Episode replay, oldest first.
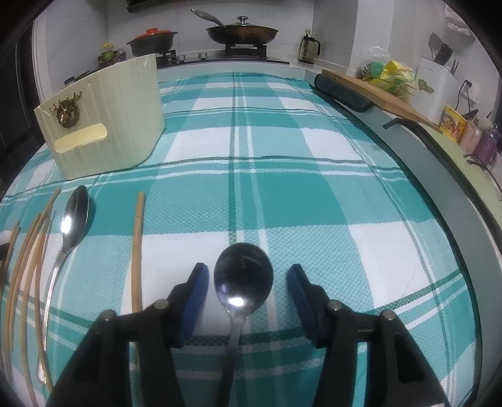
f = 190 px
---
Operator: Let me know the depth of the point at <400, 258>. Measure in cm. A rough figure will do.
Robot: About 13cm.
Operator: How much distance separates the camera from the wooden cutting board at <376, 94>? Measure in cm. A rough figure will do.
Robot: The depth is 25cm.
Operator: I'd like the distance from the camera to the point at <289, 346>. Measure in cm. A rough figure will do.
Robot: Maybe 9cm.
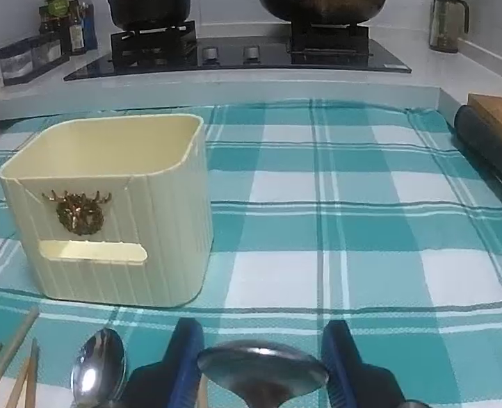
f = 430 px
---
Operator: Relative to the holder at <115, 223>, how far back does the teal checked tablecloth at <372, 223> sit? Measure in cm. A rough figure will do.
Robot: Approximately 14cm.
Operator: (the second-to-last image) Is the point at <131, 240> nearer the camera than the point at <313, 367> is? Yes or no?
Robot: no
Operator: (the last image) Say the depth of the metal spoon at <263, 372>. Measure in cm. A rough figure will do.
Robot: The metal spoon at <263, 372> sits about 10cm away.
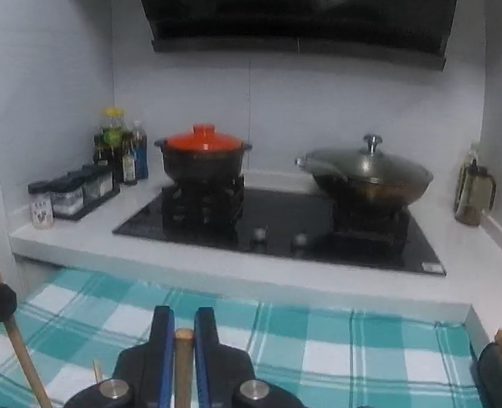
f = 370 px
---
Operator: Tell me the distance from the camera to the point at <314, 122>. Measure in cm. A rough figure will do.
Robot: 111cm or so.
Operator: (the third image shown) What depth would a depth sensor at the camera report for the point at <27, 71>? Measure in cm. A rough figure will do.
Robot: Estimated at 73cm.
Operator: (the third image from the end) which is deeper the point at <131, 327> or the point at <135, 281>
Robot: The point at <135, 281> sits farther back.
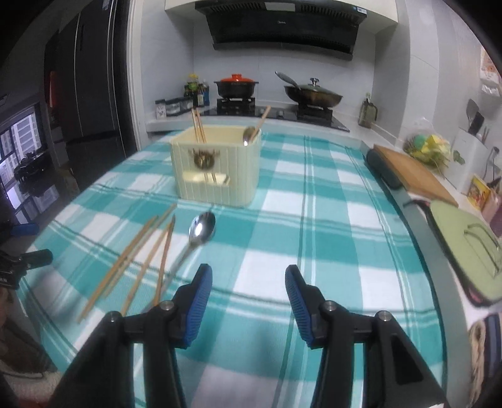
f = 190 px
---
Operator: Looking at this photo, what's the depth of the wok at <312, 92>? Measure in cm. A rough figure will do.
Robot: Close to 72cm.
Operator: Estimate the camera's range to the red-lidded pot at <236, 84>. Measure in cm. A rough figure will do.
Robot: 82cm.
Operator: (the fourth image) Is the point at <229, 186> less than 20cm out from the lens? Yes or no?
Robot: no
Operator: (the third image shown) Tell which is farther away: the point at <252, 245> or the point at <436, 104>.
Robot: The point at <436, 104> is the farther one.
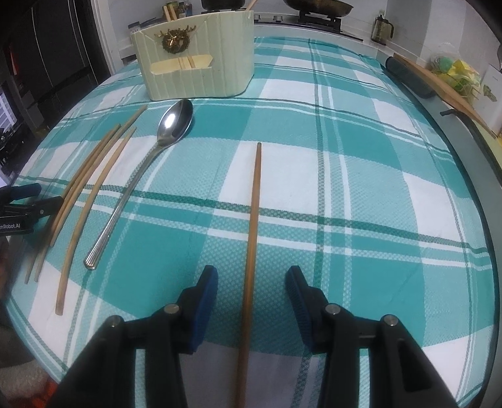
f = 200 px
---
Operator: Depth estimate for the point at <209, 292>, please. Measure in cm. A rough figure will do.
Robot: 9cm or so.
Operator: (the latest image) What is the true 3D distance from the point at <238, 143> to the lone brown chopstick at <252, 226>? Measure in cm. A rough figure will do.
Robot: Approximately 9cm.
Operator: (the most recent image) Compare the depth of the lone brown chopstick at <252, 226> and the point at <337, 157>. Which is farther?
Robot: The point at <337, 157> is further.
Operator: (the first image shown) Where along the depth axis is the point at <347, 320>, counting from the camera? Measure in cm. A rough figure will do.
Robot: I'd say 6cm.
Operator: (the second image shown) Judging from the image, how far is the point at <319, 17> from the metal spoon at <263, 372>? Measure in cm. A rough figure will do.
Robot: 89cm
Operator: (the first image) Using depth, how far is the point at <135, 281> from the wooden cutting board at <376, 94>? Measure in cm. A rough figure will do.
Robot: Estimated: 44cm.
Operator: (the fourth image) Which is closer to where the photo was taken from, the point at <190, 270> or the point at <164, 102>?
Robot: The nearer one is the point at <190, 270>.
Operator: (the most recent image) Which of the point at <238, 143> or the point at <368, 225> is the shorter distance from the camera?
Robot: The point at <368, 225>, by the look of it.
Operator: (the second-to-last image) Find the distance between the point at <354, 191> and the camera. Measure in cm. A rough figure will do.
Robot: Estimated at 42cm.
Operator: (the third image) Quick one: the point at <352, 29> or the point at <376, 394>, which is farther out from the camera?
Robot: The point at <352, 29> lies farther out.
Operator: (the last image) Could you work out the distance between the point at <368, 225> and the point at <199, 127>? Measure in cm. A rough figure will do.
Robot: They're about 19cm apart.
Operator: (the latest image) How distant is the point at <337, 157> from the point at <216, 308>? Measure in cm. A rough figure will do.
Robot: That's roughly 17cm.
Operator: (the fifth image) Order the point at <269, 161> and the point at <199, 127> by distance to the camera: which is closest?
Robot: I'd say the point at <269, 161>.
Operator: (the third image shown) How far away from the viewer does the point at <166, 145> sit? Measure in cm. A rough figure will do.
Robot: It's roughly 87cm from the lens.
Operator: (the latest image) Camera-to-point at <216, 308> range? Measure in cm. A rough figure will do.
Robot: The camera is 11cm from the point at <216, 308>.
